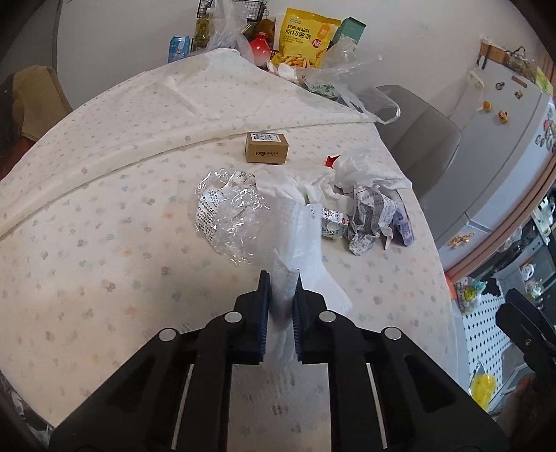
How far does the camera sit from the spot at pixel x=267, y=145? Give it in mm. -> 229 millimetres, roughly.
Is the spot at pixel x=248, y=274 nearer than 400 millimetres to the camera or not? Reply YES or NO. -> YES
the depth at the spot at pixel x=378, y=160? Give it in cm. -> Around 36.2 centimetres.
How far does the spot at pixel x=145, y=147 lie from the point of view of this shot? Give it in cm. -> 19.0 centimetres from the camera.
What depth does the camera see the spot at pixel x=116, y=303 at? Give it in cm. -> 11.1 centimetres, roughly.
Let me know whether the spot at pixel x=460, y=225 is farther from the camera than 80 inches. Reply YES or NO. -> NO
